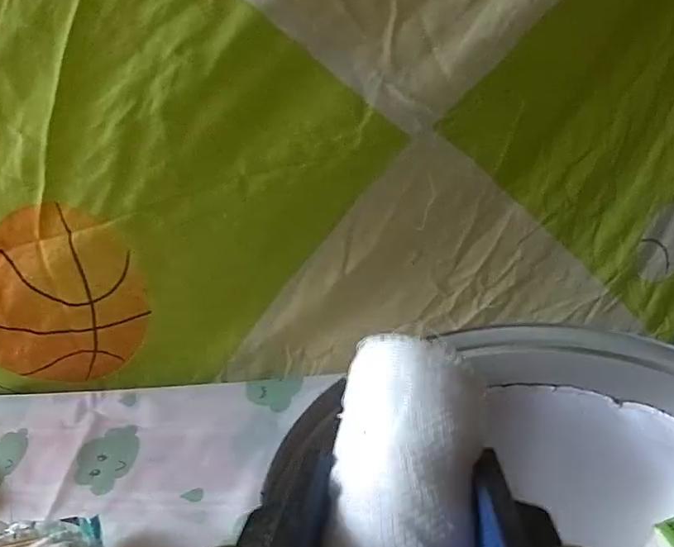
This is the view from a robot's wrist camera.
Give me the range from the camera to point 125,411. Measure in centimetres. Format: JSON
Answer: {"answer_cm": 33.2}
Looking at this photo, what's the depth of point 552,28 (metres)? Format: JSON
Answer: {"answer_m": 0.271}
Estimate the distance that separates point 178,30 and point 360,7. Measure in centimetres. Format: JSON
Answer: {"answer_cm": 10.1}
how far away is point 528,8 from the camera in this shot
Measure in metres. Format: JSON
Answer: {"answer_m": 0.261}
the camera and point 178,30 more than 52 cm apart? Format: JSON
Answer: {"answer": false}
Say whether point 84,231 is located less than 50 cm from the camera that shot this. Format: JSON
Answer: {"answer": true}
